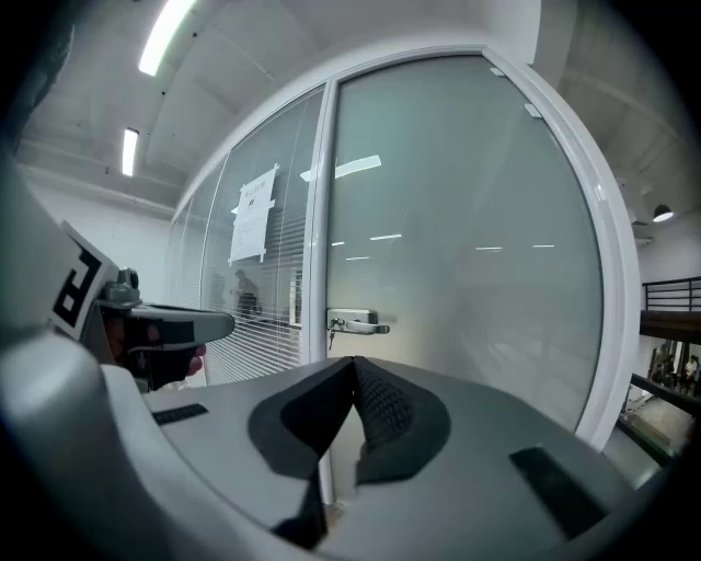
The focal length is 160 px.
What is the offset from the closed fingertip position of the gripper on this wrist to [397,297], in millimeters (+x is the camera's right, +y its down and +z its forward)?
(145, 12, 361)

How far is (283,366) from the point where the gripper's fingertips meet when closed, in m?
0.657

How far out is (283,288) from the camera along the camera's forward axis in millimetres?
644

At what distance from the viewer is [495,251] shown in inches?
14.07

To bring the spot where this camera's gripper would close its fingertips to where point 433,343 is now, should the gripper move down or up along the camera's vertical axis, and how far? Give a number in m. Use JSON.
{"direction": "down", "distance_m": 0.136}

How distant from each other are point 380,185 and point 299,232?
13.91 inches

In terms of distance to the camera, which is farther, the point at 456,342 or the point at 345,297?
the point at 345,297

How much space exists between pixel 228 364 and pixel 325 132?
1.389 metres

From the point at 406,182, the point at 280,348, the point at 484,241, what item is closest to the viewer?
the point at 484,241

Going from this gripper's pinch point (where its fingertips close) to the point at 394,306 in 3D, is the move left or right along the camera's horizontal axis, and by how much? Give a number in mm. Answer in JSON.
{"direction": "right", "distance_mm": 139}

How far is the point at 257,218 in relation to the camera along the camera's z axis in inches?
30.22

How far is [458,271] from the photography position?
400 mm

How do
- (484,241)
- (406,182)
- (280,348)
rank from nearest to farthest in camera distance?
(484,241)
(406,182)
(280,348)

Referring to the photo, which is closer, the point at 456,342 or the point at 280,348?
the point at 456,342

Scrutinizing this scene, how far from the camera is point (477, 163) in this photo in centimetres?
39.0

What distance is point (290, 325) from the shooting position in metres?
0.609

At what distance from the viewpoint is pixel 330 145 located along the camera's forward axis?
62.5cm

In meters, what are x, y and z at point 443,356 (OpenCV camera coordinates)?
(0.257, 0.224, 0.391)

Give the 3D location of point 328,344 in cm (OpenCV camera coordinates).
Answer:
(-7.2, 23.3, 52.7)

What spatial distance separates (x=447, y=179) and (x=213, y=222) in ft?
5.069

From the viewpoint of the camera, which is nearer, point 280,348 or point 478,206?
point 478,206

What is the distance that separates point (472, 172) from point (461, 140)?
14.8cm

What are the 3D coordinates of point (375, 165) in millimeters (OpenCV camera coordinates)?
(94, -404, 540)

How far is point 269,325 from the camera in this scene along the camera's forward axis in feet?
2.171

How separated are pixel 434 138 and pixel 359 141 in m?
0.304

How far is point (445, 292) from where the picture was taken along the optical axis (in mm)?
411

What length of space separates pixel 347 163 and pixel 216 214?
1156 mm
